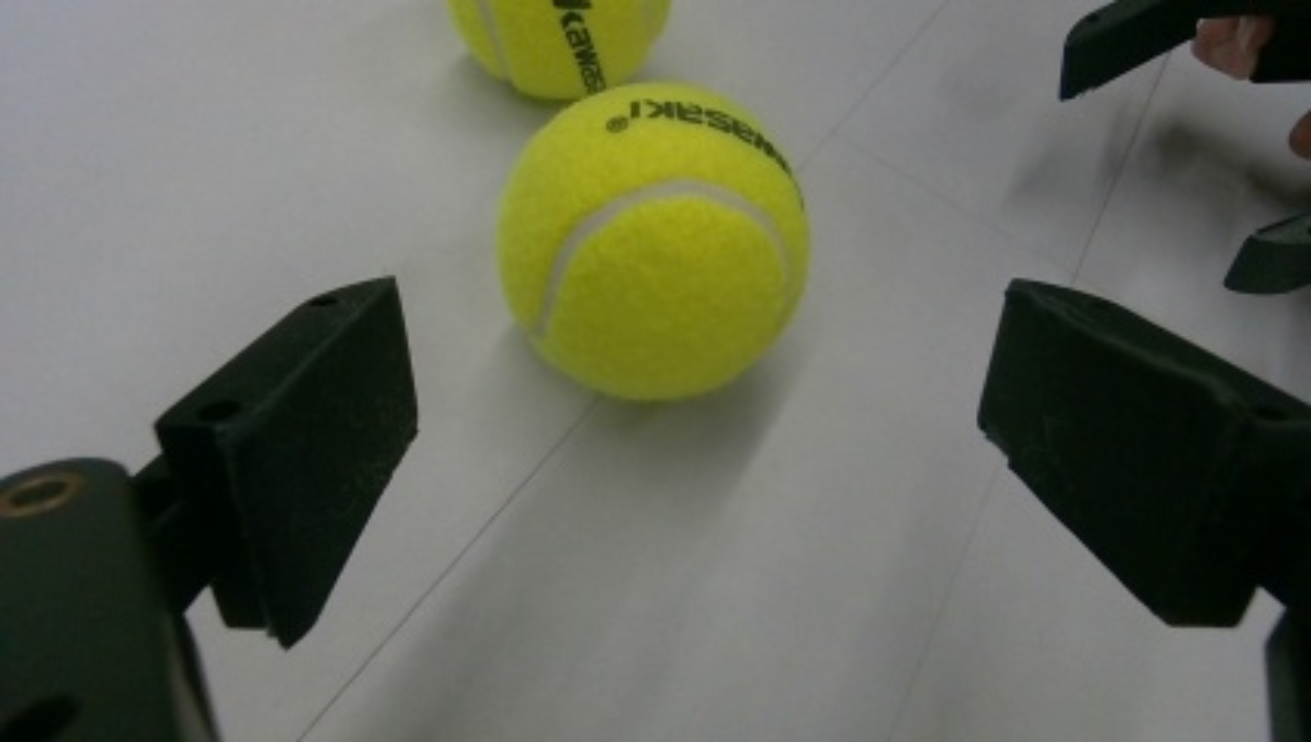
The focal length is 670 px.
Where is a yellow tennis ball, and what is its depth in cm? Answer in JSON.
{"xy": [653, 242], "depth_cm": 11.5}
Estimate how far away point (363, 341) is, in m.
0.083
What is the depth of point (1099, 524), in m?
0.076
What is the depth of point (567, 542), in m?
0.141
